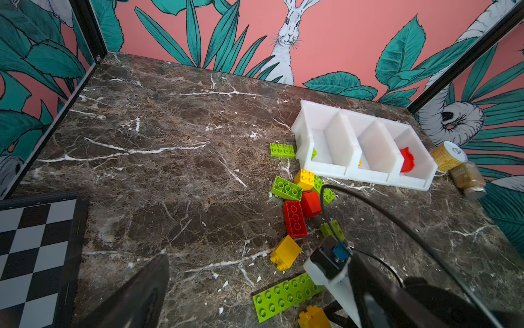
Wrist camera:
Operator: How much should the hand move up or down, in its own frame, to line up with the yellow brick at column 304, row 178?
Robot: You'd move 12.5 cm down.
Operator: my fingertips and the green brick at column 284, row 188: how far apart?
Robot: Around 30.2 cm, I'd say.
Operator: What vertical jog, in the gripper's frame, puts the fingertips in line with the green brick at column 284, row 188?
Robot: The up/down move of the end effector in its own frame that lines it up with the green brick at column 284, row 188 is 14.1 cm down.
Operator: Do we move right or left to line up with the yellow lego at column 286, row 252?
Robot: Going by the photo, right.
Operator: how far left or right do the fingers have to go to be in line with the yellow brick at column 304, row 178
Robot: 10.7 cm to the right, more or less.
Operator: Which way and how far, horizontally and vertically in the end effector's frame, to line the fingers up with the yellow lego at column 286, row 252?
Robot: Shift 5.3 cm to the right and 18.2 cm down.
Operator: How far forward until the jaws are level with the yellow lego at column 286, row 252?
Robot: The yellow lego at column 286, row 252: 14.8 cm.
